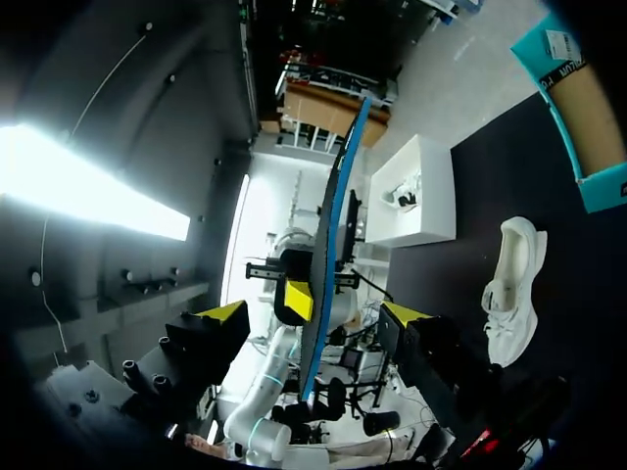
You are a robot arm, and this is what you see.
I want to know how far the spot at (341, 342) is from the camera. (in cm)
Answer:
224.9
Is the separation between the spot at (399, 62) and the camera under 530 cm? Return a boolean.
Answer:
True
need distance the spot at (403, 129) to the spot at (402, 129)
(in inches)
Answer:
0.9
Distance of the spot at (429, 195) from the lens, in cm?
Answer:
48.8
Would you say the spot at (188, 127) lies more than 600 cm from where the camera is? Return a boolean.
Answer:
False
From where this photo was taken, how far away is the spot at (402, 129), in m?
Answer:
2.435
